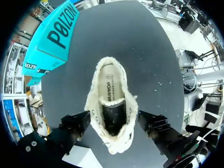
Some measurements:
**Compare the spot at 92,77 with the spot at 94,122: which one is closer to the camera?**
The spot at 94,122 sits closer.

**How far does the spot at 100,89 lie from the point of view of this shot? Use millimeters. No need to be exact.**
Approximately 171 mm.

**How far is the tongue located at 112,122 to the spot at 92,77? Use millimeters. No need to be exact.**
Roughly 147 mm in a straight line.

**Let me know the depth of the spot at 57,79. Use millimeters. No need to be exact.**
Depth: 249 mm.

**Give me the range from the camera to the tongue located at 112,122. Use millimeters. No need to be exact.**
I'd estimate 135 mm.

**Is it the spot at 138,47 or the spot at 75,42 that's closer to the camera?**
The spot at 138,47 is closer to the camera.

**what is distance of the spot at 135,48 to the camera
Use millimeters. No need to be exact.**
Estimated at 202 mm.

